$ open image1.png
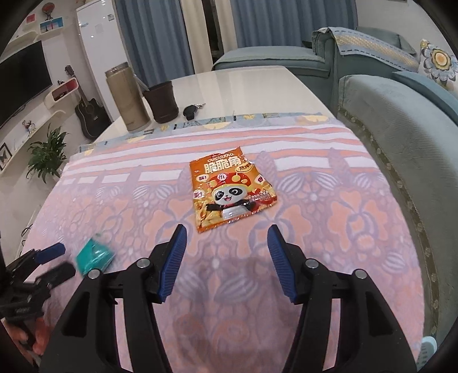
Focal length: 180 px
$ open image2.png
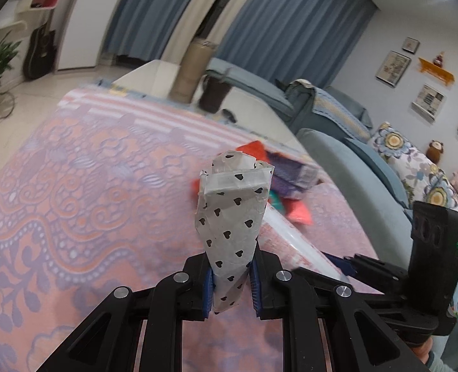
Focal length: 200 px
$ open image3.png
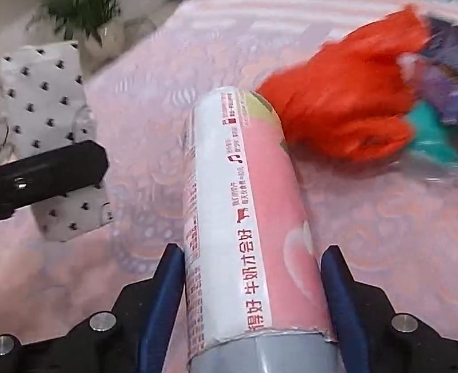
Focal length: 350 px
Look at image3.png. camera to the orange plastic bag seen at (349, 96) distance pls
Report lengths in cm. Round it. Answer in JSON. {"result_cm": 18}
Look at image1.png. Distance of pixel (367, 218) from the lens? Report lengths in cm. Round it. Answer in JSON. {"result_cm": 14}
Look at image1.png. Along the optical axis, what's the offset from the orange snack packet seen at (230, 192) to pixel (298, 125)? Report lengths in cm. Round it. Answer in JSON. {"result_cm": 8}
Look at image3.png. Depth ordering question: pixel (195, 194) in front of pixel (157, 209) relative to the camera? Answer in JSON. {"result": true}
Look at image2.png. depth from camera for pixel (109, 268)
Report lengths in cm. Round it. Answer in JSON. {"result_cm": 14}
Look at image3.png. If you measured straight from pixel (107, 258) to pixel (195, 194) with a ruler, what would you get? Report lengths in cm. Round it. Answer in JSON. {"result_cm": 12}
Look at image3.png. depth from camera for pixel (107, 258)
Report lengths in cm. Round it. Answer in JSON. {"result_cm": 22}
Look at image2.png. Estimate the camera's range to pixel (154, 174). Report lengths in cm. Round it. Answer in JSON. {"result_cm": 25}
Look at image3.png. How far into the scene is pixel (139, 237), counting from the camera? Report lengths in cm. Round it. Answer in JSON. {"result_cm": 22}
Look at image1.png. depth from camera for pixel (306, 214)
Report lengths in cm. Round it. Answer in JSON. {"result_cm": 16}
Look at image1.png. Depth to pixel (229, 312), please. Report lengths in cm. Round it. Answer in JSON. {"result_cm": 12}
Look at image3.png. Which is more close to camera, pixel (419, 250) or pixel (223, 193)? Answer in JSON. {"result": "pixel (223, 193)"}
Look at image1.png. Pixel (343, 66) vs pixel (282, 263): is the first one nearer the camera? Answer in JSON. {"result": false}
